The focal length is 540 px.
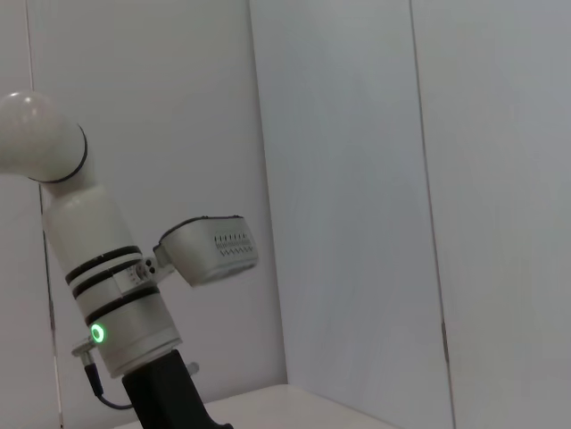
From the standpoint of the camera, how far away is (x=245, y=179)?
0.974m

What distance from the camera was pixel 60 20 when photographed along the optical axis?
840 millimetres

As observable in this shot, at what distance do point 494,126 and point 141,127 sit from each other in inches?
22.49

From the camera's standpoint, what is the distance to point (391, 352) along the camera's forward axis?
2.307ft

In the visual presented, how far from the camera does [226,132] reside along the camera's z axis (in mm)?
961

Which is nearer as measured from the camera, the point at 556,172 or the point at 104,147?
the point at 556,172

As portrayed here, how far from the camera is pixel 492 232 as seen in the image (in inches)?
22.03

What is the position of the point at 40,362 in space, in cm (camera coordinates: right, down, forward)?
(-36.7, 21.4, 79.8)

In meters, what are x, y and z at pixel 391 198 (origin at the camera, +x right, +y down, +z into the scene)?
(0.127, -0.022, 0.688)

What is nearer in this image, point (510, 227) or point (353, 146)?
point (510, 227)

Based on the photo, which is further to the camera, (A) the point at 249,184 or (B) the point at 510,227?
(A) the point at 249,184

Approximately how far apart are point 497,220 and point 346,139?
0.271 m

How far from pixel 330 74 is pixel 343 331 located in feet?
1.234

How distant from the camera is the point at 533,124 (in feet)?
1.692

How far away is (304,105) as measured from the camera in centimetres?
85.6

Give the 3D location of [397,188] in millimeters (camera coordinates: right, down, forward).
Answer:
(133, -35, 677)

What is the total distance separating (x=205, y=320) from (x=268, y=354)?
13.1 cm

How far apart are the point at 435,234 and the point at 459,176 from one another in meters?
0.075

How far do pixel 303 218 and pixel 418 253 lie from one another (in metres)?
0.265

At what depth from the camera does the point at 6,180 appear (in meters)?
0.794

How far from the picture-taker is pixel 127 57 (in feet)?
2.911
